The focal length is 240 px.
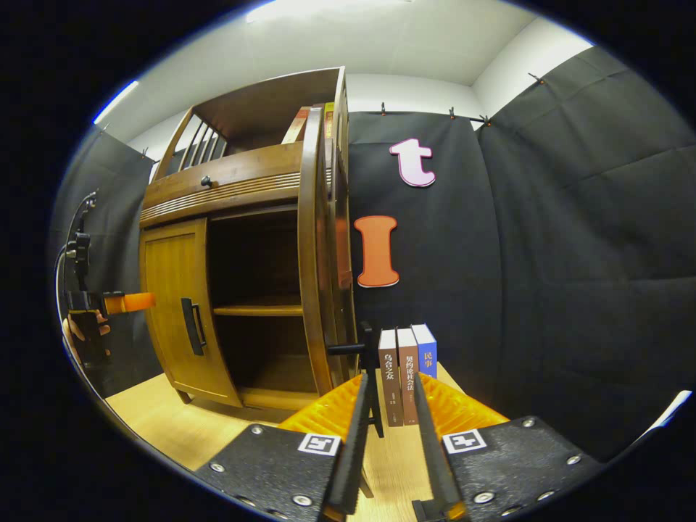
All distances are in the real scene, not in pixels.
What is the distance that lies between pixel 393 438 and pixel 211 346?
19.46 inches

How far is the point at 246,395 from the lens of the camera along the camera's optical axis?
482 millimetres

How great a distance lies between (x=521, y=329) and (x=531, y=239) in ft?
1.35

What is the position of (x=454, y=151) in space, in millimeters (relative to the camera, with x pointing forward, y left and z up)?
(906, -487, 605)

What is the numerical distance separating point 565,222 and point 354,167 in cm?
87.1

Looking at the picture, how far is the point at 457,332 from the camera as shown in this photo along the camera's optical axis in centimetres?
85.0

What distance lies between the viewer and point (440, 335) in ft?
2.84

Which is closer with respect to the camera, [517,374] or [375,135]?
[517,374]

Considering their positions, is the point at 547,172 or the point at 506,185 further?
the point at 506,185

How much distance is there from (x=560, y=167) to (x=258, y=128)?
1.22 m

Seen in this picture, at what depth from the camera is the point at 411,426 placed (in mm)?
435

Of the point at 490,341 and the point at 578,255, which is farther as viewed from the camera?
the point at 490,341

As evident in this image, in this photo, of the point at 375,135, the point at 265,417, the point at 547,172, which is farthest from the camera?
the point at 375,135

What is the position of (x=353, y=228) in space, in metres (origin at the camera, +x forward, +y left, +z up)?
(0.924, -0.020, 0.150)

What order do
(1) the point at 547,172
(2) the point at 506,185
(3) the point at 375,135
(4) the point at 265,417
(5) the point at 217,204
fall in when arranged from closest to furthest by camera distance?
(5) the point at 217,204 → (4) the point at 265,417 → (1) the point at 547,172 → (2) the point at 506,185 → (3) the point at 375,135

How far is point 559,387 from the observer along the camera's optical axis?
42.3 cm

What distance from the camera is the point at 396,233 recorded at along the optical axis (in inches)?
35.70

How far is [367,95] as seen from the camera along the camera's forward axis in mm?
1463

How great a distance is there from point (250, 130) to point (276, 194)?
741 mm

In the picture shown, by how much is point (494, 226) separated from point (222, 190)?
1.00 metres

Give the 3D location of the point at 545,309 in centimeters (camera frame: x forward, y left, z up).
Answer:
(58.6, -69.4, -19.5)

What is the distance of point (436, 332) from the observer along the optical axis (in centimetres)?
86.9

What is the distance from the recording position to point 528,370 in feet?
1.98
